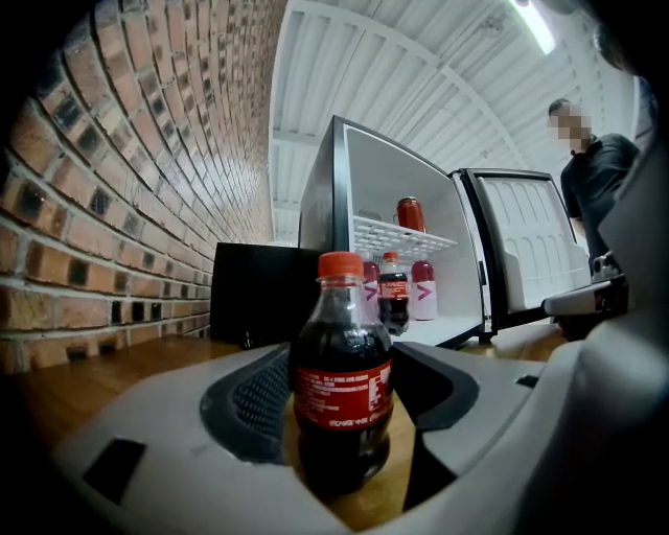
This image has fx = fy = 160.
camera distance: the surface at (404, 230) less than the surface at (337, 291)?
No.
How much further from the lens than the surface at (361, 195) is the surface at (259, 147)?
Roughly 63.2 centimeters farther from the camera.
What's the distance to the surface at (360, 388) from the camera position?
It's 7.8 centimeters away.
